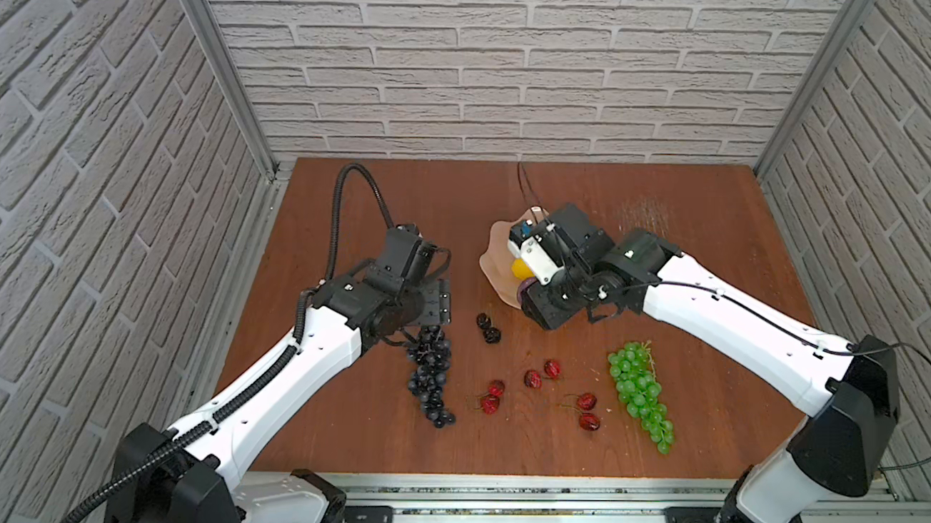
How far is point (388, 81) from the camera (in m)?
1.106
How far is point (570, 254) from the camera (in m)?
0.619
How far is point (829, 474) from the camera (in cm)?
47.9
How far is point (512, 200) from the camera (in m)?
1.188
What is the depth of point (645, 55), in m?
1.062
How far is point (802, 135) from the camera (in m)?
1.140
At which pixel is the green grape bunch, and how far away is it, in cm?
(633, 367), 88.4 cm
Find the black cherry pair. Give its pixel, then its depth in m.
(492, 334), 0.944 m
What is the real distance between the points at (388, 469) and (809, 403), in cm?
61.6
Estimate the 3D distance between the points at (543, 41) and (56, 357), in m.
0.925
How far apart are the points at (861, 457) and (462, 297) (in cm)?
71.2
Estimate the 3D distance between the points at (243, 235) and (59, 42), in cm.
56.8
